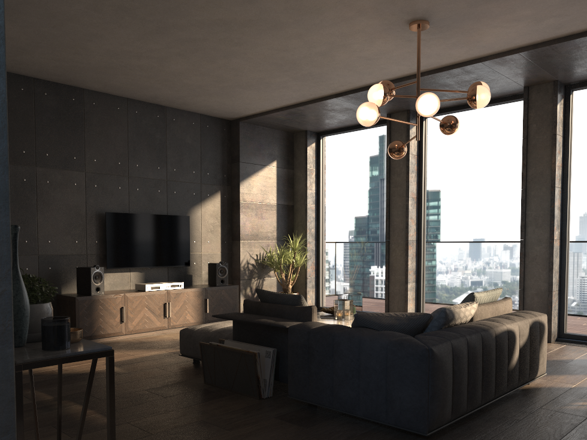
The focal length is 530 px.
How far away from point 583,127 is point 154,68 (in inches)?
193

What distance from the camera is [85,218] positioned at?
658cm

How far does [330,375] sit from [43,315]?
204 centimetres

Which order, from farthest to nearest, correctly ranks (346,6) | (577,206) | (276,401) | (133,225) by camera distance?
(133,225), (577,206), (346,6), (276,401)

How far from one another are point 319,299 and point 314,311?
198 inches

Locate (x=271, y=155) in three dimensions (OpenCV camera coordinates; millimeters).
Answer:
(-353, -1033, 8674)

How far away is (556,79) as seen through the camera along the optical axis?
616 cm

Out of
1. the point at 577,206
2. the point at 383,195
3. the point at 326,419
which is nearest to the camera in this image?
the point at 326,419

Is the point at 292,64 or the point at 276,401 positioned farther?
the point at 292,64

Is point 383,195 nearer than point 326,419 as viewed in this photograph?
No

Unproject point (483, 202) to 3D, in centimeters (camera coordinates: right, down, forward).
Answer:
(250, -22, 701)

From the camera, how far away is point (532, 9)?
4.51m

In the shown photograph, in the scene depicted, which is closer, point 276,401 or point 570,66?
point 276,401

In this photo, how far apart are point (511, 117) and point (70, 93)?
5439mm

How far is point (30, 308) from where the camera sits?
1763 millimetres

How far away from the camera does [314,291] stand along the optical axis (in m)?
8.82

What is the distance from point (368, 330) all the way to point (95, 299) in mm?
3882

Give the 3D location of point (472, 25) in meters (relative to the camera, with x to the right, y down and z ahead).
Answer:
(1.56, -1.69, 4.81)

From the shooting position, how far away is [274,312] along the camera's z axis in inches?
160

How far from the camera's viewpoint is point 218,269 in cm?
745

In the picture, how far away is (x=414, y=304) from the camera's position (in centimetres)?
750

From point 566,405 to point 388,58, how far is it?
3.69 meters

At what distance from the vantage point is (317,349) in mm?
3439
